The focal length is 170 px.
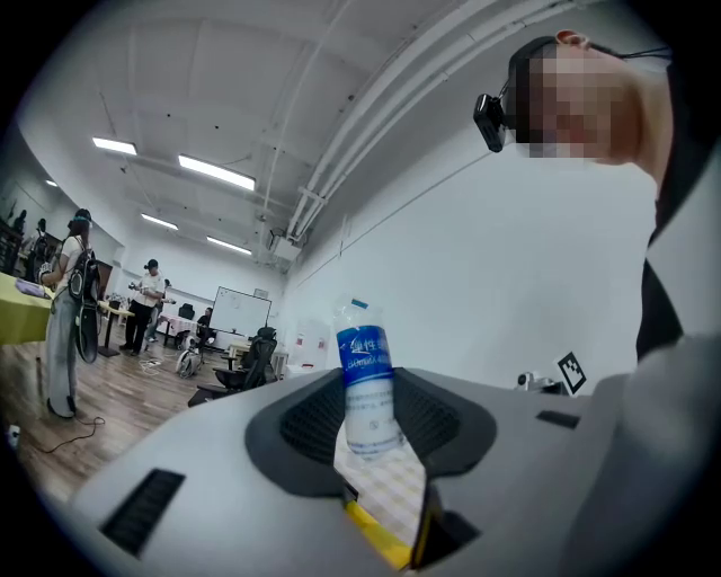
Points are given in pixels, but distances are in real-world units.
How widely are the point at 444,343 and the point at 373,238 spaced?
1.034 meters

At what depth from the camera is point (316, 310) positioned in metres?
2.131

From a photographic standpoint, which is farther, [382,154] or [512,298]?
[382,154]

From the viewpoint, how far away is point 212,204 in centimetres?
295.8

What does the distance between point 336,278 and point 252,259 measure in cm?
463.7

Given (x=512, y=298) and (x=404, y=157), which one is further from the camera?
(x=404, y=157)

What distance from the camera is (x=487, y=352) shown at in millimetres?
516

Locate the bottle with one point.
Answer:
[363, 372]

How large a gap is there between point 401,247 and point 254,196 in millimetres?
3390

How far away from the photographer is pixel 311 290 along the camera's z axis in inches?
100.91

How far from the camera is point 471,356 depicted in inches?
21.82

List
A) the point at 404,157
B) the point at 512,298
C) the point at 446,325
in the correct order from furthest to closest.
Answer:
the point at 404,157 > the point at 446,325 > the point at 512,298

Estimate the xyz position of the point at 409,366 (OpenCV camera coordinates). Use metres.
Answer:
(0.224, 0.390, 0.767)

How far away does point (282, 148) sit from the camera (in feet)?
6.449

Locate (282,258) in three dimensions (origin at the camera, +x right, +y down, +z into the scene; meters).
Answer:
(-2.520, -0.877, 4.950)

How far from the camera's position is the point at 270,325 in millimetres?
5073

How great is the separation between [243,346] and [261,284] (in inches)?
129.11

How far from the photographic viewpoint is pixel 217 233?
12.990ft
